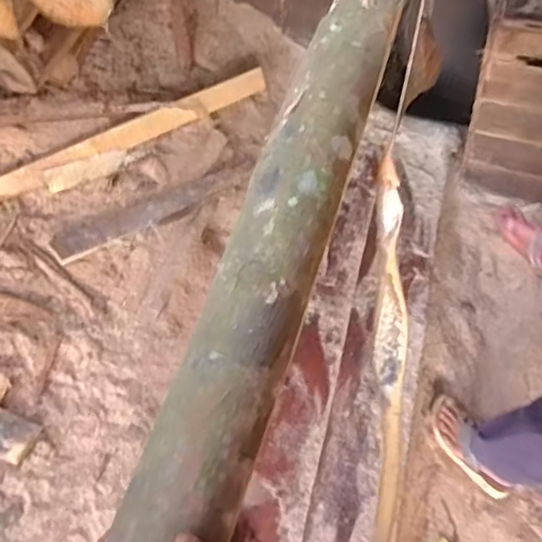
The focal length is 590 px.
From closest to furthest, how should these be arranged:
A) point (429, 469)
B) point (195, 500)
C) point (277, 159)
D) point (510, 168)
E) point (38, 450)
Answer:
point (195, 500) < point (277, 159) < point (38, 450) < point (429, 469) < point (510, 168)

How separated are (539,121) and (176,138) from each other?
0.982 m

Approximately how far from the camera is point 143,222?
60.52 inches

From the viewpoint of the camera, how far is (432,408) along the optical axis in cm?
149.3

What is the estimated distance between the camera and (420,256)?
5.357 feet

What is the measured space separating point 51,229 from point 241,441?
1.048 meters

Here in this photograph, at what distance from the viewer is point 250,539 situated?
1.263 metres

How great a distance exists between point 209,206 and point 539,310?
99.7 cm

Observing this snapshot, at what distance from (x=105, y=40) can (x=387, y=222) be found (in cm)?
121.0

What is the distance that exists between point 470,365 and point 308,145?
1043 mm

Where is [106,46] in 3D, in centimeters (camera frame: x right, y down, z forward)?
(-46.6, -64.0, 165.1)

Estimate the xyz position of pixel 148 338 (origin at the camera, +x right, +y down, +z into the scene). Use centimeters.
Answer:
(-30.0, 16.2, 146.1)

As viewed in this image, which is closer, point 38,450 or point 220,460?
point 220,460

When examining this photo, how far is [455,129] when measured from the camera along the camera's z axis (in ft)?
6.122

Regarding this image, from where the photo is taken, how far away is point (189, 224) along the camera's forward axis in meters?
1.566

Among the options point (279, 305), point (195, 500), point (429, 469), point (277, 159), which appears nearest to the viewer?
point (195, 500)

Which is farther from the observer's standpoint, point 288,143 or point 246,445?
point 288,143

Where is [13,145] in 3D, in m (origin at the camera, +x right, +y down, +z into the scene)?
(-0.653, -0.320, 1.487)

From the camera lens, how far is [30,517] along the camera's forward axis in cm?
124.9

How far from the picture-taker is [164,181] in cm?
159.9

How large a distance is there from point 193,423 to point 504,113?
1.296 metres

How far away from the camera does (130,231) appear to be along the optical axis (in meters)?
1.532
